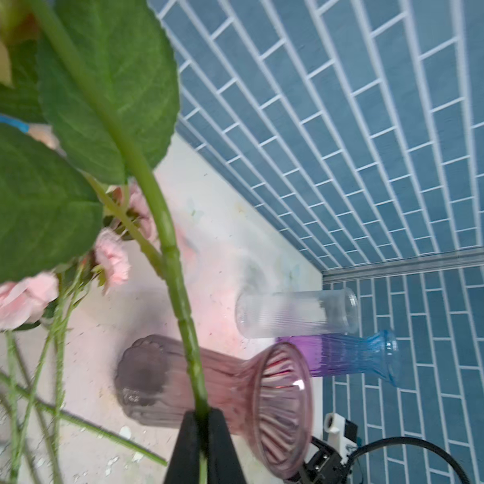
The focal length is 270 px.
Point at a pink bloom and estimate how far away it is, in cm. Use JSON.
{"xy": [111, 256], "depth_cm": 30.4}
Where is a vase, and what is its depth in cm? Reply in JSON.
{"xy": [336, 355], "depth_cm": 54.7}
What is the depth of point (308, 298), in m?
0.467
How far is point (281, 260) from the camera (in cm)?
75.2
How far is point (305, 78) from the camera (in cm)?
40.8
